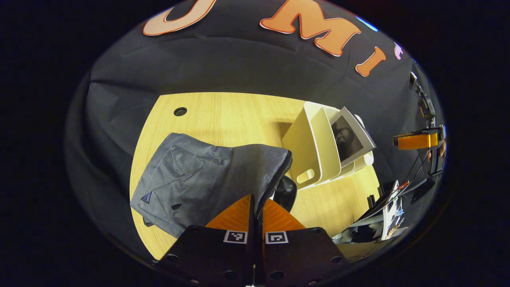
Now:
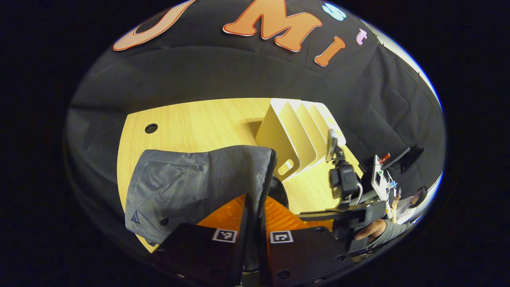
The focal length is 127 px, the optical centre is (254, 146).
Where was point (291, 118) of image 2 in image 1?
[323, 126]
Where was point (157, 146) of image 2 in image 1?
[183, 129]
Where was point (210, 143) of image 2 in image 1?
[235, 137]
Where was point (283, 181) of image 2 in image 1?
[299, 189]
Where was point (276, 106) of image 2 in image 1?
[309, 110]
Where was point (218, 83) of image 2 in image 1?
[254, 77]
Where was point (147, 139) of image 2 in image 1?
[174, 121]
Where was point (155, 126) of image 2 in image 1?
[184, 110]
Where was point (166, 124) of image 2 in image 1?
[196, 110]
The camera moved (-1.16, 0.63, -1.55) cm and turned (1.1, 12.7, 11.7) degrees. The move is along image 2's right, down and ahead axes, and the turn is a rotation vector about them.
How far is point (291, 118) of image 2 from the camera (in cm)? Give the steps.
Same point in image 1: (323, 126)
Lens distortion: too large to triangulate
Depth by eye ≈ 41.1 cm
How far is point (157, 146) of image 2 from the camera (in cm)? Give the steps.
Same point in image 1: (183, 129)
Lens distortion: too large to triangulate
Depth by eye ≈ 34.4 cm
